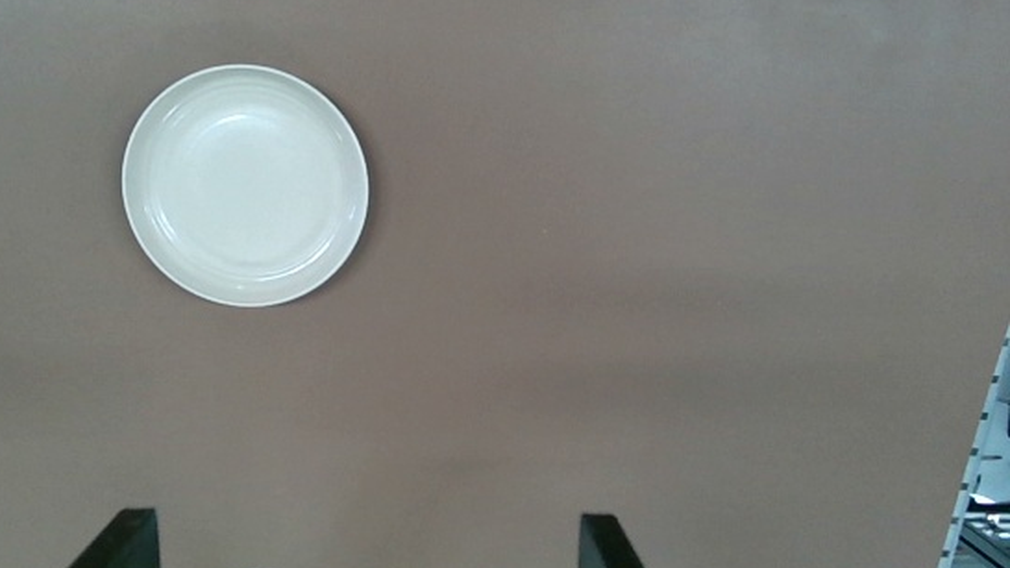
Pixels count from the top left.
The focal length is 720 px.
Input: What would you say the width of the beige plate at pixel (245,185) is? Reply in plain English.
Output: Measured across, the beige plate at pixel (245,185) comes to 203 mm.
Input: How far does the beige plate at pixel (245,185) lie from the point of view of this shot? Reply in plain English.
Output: Seen from the camera, the beige plate at pixel (245,185) lies at a depth of 606 mm.
